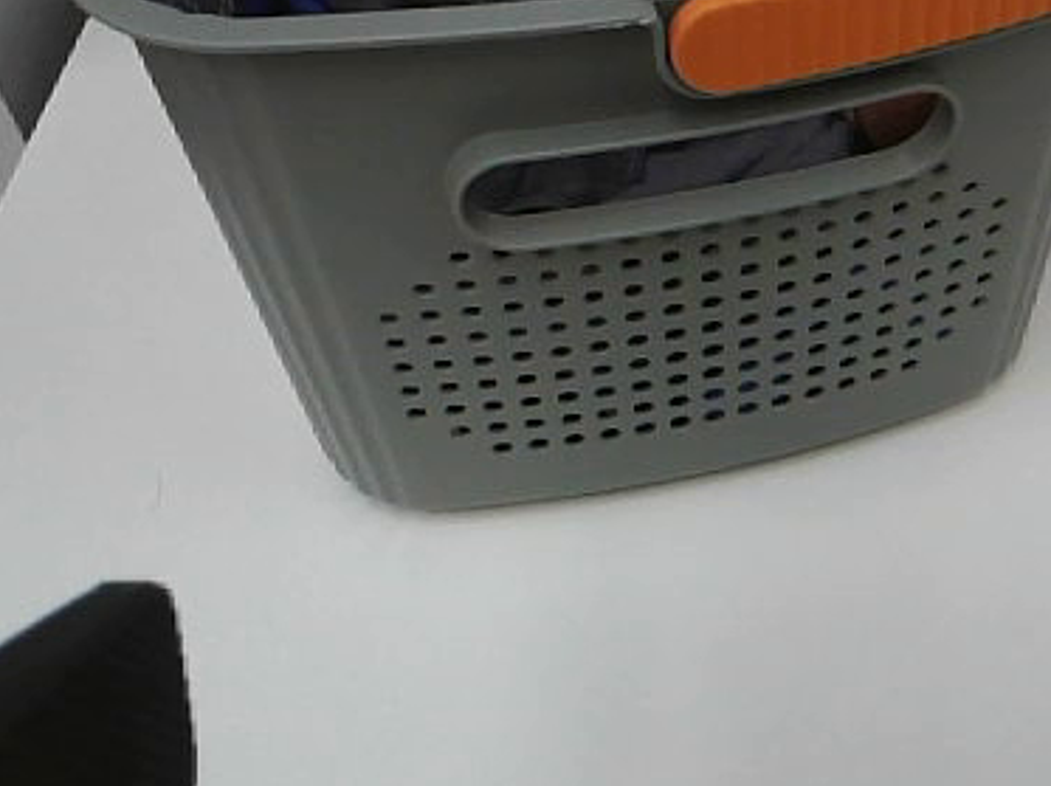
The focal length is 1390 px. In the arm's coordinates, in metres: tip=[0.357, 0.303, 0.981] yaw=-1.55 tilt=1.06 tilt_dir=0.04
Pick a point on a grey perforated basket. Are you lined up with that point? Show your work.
Grey perforated basket: at (688, 331)
Spot straight below the gripper: below the picture
Error right in the picture: about -0.015 m
Error up in the picture: about 0.179 m
Picture right, in the arm's axes = (cos(yaw), sin(yaw)) = (cos(-1.55), sin(-1.55)) = (0.021, -1.000)
Picture up, in the arm's axes = (-sin(yaw), cos(yaw)) = (1.000, 0.021)
Move = error right * picture right + error up * picture up = -0.015 * (0.021, -1.000) + 0.179 * (1.000, 0.021) = (0.179, 0.019) m
New position = tip + move = (0.357, 0.303) + (0.179, 0.019) = (0.536, 0.322) m
Distance to move = sqrt(0.179^2 + 0.019^2) = 0.180 m
Lined up (within 0.02 m)? 0.180 >= 0.02, so no
